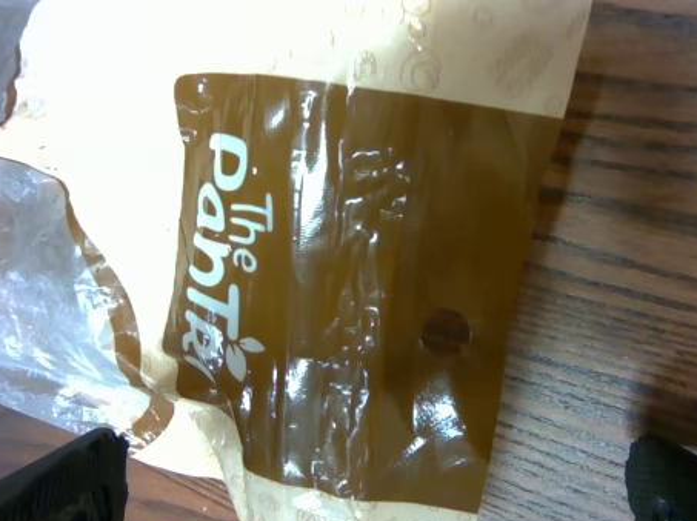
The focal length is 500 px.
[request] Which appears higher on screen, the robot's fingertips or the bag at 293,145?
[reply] the bag at 293,145
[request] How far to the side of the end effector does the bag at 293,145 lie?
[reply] 14mm to the left
